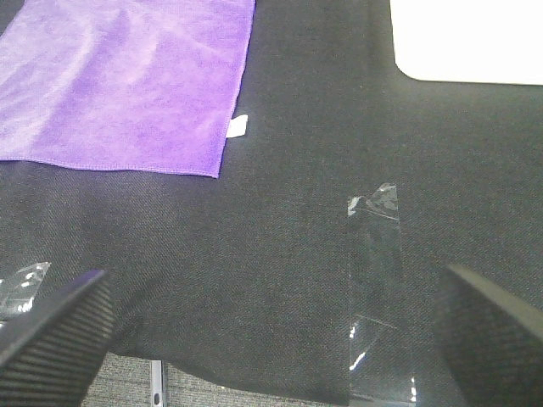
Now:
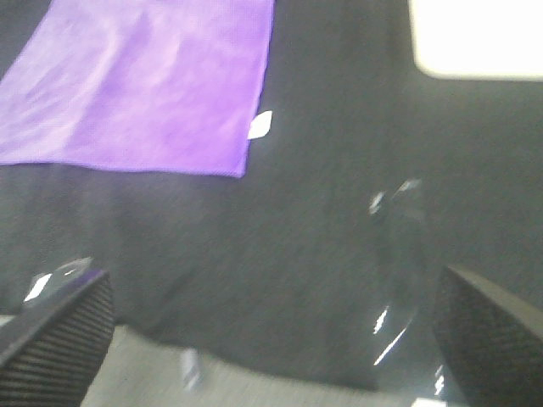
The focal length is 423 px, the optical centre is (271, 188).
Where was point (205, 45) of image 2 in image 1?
[183, 45]
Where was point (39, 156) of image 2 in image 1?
[5, 154]
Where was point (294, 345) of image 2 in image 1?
[265, 352]
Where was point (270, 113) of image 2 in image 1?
[248, 113]
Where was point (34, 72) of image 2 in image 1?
[5, 68]
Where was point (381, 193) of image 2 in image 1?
[357, 197]
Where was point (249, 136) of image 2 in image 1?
[226, 135]
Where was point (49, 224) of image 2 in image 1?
[12, 224]
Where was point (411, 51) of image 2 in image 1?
[390, 56]
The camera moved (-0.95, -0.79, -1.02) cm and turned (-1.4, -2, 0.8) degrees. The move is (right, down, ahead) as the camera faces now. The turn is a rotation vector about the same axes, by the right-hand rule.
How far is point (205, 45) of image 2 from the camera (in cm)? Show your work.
Same point in image 1: (183, 45)
Lens distortion: small
With the camera's turn undone = (183, 45) rotated by (1.4, 2, -0.8) degrees = (196, 36)
Parallax in x = 196 - 205 = -9 px, too small to triangulate
Depth ≈ 51.7 cm
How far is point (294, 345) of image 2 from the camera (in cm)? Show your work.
Same point in image 1: (265, 352)
Lens distortion: small
With the camera's turn undone = (265, 352) rotated by (1.4, 2, -0.8) degrees = (282, 340)
Parallax in x = 282 - 294 = -12 px
Pixels from centre = 282 - 271 = 11 px
Depth = (focal length · move right - pixels from centre · move ahead) / parallax = (423 · (-0.95) - 11 · (-1.02)) / (-12) = (-401.85 - (-11.22)) / (-12) = -390.63 / (-12) = 32.6 cm
